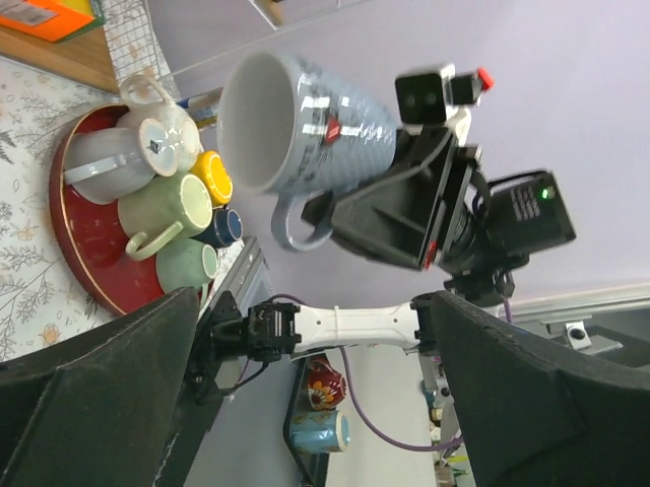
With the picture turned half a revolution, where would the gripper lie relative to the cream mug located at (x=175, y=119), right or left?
left
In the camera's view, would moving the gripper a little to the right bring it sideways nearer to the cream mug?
no
